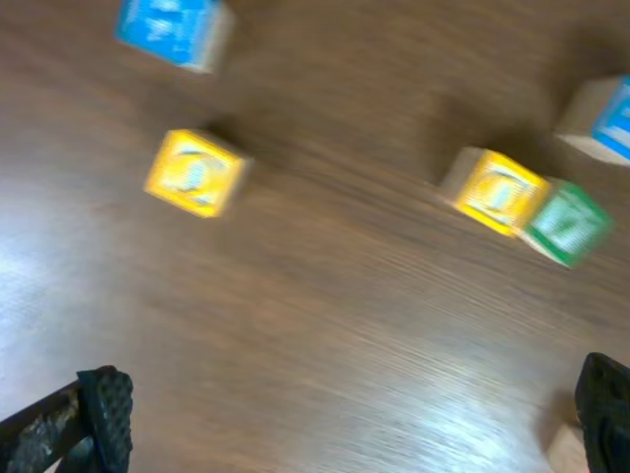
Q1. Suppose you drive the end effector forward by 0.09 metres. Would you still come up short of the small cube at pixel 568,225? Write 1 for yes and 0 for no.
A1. 1

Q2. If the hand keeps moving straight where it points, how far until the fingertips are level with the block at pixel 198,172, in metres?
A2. 0.109 metres

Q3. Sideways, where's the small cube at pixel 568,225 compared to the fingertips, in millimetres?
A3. Right 108 millimetres

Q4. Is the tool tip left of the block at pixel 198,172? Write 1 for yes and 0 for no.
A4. 0

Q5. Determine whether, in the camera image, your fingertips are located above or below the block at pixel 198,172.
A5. Below

